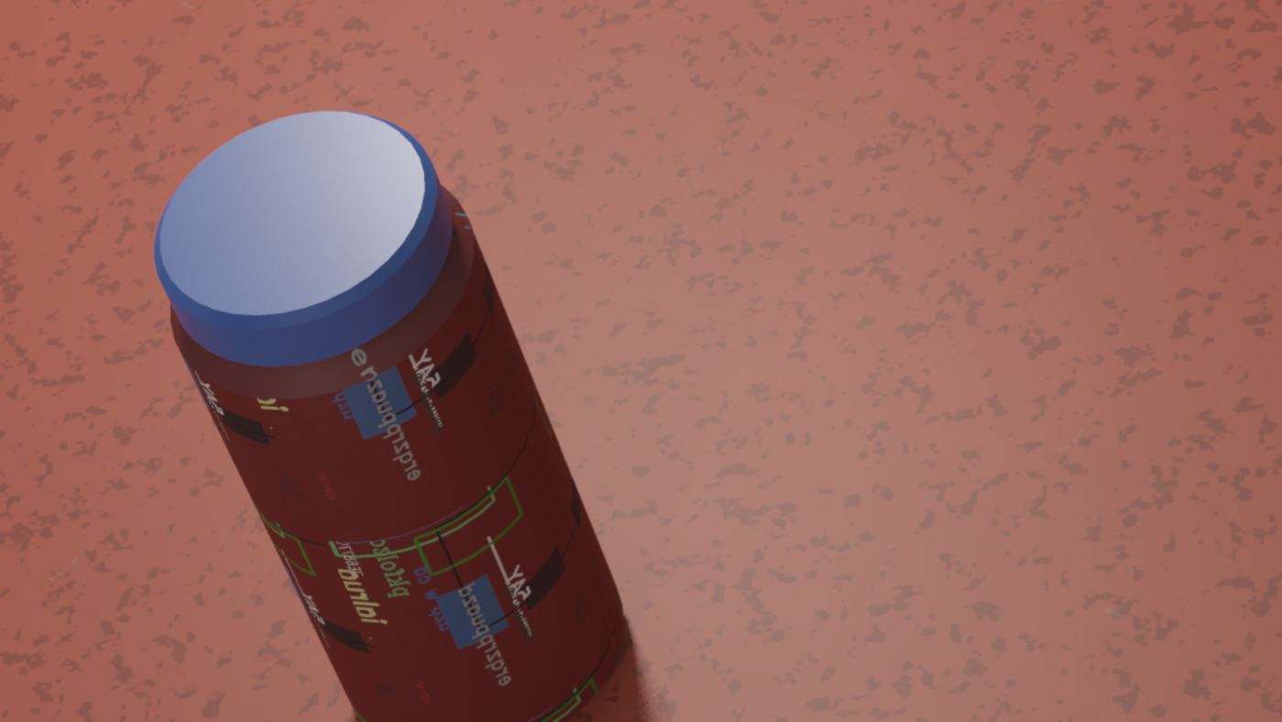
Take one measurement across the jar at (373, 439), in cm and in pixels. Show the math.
Physical size: about 6.3 cm
Opposite edges: (247, 491), (531, 375)
Apparent size = sqrt((531 - 247)^2 + (491 - 375)^2) = 307 px
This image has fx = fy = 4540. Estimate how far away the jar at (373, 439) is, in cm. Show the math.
Distance = focal length * physical size / apparent size = 4540 * 6.3 / 307 = 93.2 cm
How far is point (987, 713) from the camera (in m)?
0.963
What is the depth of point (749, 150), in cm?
109.4
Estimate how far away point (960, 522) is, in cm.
100.0
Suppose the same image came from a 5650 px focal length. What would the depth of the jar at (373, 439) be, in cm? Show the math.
Distance = focal length * physical size / apparent size = 5650 * 6.3 / 307 = 115.9 cm
